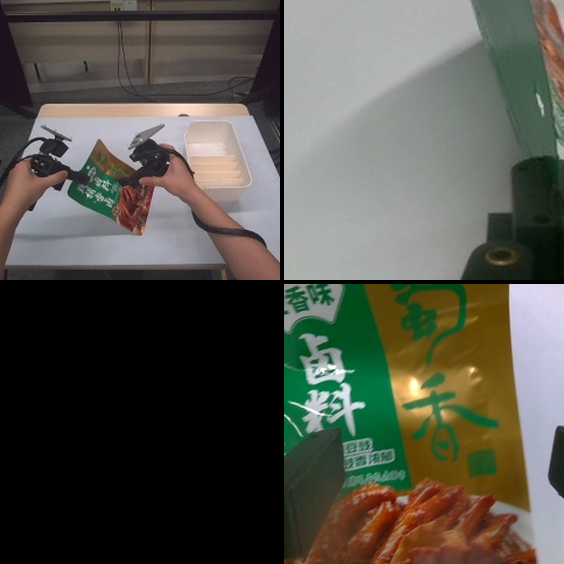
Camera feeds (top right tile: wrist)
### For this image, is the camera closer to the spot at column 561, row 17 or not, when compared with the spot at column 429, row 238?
No

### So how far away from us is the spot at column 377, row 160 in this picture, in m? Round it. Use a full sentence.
The estimated depth of the spot at column 377, row 160 from the camera is 0.22 metres.

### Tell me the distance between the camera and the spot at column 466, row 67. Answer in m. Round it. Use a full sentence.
The camera depth at the spot at column 466, row 67 is 0.25 metres.

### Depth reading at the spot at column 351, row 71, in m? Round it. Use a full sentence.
The spot at column 351, row 71 appears at a camera distance of 0.23 metres.

